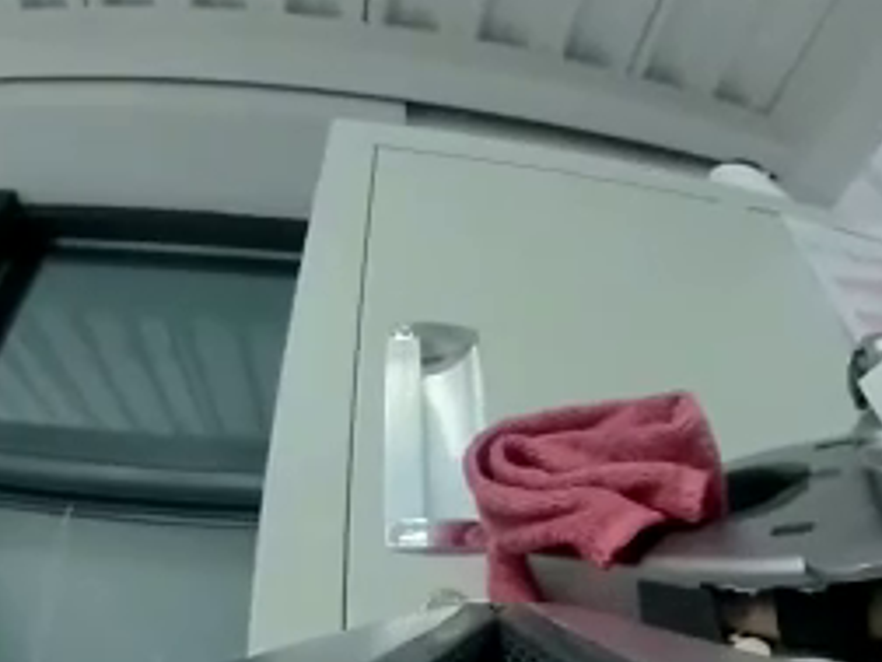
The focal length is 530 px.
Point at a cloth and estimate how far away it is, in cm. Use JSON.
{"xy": [593, 474], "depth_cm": 14.1}
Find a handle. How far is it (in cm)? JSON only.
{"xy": [428, 436], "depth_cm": 21.3}
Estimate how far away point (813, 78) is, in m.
1.281
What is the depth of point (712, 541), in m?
0.123
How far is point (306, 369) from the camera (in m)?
0.218
